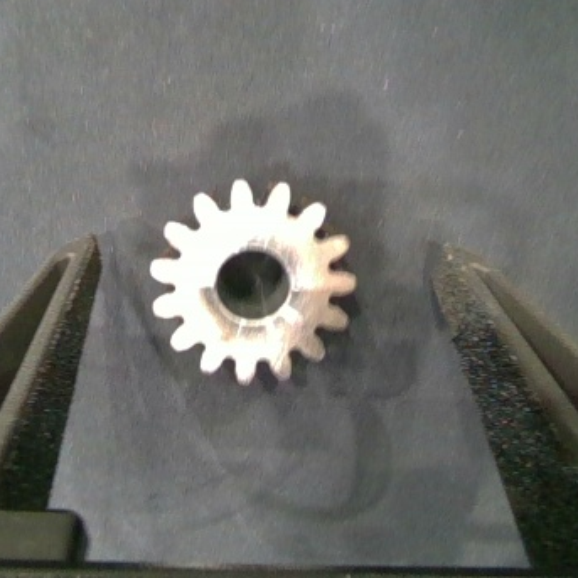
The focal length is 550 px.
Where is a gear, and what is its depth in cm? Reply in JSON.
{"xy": [253, 280], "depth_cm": 12.6}
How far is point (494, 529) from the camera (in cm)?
14.5
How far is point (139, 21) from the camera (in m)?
0.12
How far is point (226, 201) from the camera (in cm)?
13.0
